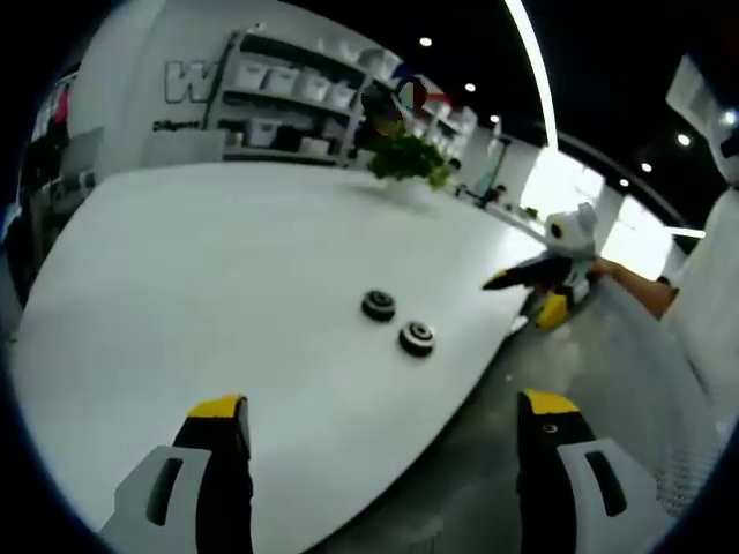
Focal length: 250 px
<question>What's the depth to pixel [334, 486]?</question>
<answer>Roughly 0.127 meters from the viewpoint.</answer>
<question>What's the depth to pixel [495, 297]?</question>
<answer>Roughly 0.466 meters from the viewpoint.</answer>
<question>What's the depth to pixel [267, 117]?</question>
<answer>Roughly 1.946 meters from the viewpoint.</answer>
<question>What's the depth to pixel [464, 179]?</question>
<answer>Roughly 4.659 meters from the viewpoint.</answer>
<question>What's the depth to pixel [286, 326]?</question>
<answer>Roughly 0.245 meters from the viewpoint.</answer>
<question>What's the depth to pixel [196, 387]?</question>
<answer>Roughly 0.149 meters from the viewpoint.</answer>
